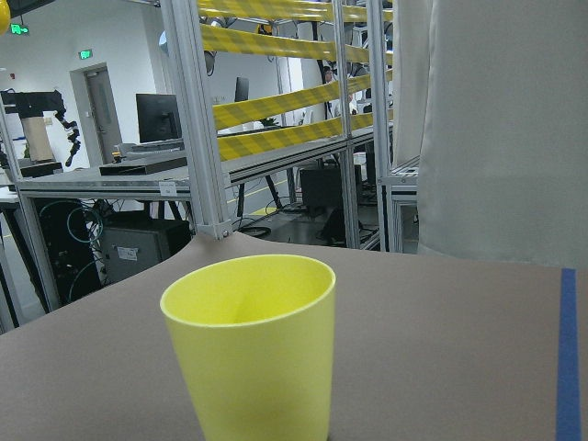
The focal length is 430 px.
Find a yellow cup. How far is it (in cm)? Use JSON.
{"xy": [253, 349], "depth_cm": 17.1}
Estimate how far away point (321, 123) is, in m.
2.088
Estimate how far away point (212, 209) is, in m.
0.531
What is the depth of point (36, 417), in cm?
26.8
